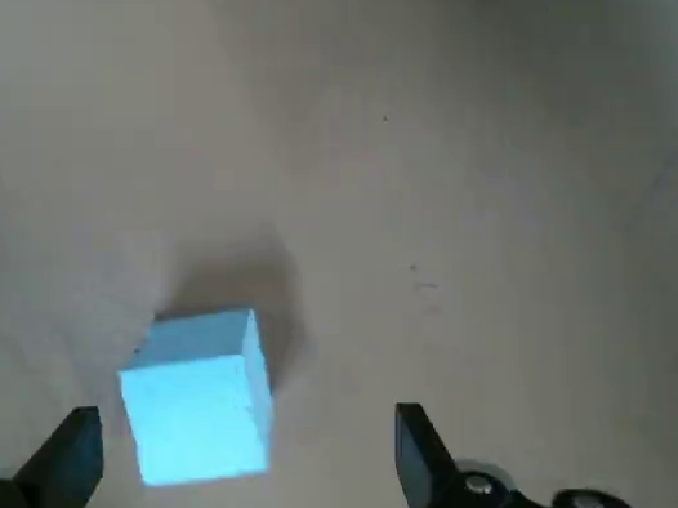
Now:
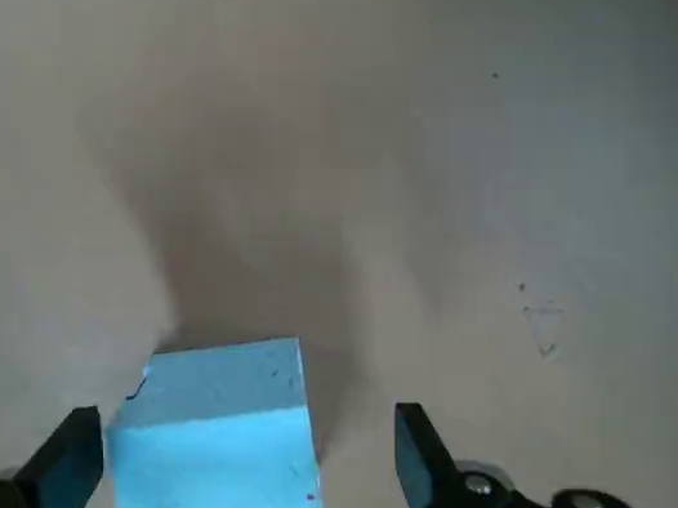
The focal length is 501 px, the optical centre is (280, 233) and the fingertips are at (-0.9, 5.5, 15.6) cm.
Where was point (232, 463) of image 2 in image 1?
[198, 393]
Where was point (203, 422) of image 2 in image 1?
[178, 365]
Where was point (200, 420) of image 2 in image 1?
[177, 364]
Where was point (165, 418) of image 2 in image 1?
[158, 362]
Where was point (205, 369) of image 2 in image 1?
[186, 329]
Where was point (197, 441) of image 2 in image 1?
[176, 378]
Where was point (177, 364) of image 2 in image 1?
[168, 325]
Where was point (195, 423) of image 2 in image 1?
[175, 365]
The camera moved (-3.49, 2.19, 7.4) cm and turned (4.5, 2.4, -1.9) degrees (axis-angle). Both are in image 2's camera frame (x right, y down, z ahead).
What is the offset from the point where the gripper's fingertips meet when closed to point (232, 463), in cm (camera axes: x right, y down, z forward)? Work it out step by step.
In image 1: (198, 393)
Lens distortion: small
With the camera's turn undone = (198, 393) rotated by (-4.5, -2.4, 1.9) degrees = (167, 436)
Shift in x = 167 − 232 = -65 px
Pixels from centre = 167 − 280 = -113 px
Depth = (focal length × move right − pixels from centre × move ahead) / shift = (501 × (-3.49) − (-113) × 7.4) / (-65) = (-1748.49 − (-836.2)) / (-65) = -912.29 / (-65) = 14.0 cm
Right of the camera = (x − centre x) × depth / focal length = (232 − 280) × 14.0 / 501 = -1.3 cm
Down from the camera = (y − centre y) × depth / focal length = (463 − 233) × 14.0 / 501 = 6.4 cm
Offset = (right, down, depth) − fingertips = (-1.3, 6.4, 14.0) − (-0.9, 5.5, 15.6) = (-0.4, 0.9, -1.6) cm
Between the fingers? yes
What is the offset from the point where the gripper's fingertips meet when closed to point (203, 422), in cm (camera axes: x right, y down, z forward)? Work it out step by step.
In image 1: (178, 365)
Lens distortion: small
With the camera's turn undone = (178, 365) rotated by (-4.5, -2.4, 1.9) degrees = (148, 406)
Shift in x = 148 − 203 = -55 px
Pixels from centre = 148 − 280 = -132 px
Depth = (focal length × move right − pixels from centre × move ahead) / shift = (501 × (-3.49) − (-132) × 7.4) / (-55) = (-1748.49 − (-976.8)) / (-55) = -771.69 / (-55) = 14.0 cm
Right of the camera = (x − centre x) × depth / focal length = (203 − 280) × 14.0 / 501 = -2.2 cm
Down from the camera = (y − centre y) × depth / focal length = (422 − 233) × 14.0 / 501 = 5.3 cm
Offset = (right, down, depth) − fingertips = (-2.2, 5.3, 14.0) − (-0.9, 5.5, 15.6) = (-1.3, -0.2, -1.6) cm
Between the fingers? yes
